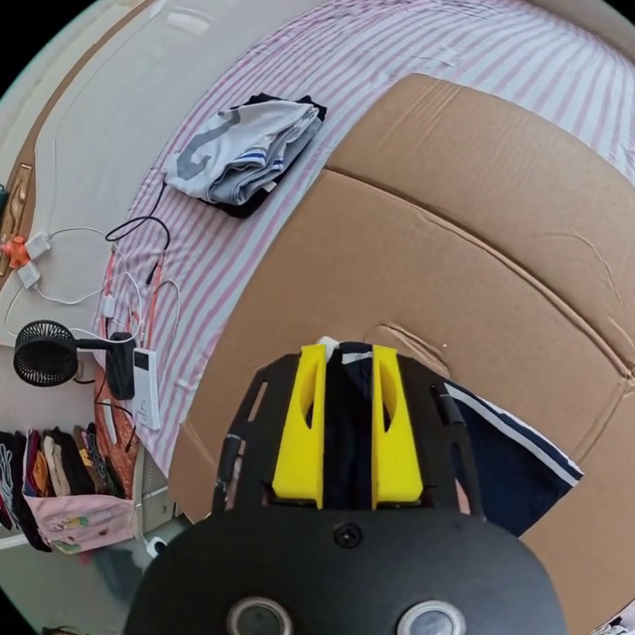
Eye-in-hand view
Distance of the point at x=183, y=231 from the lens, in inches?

27.5

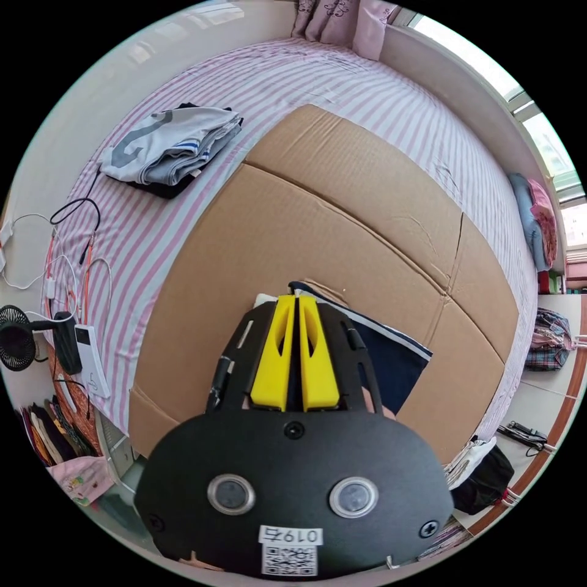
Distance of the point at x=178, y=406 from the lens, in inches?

14.2

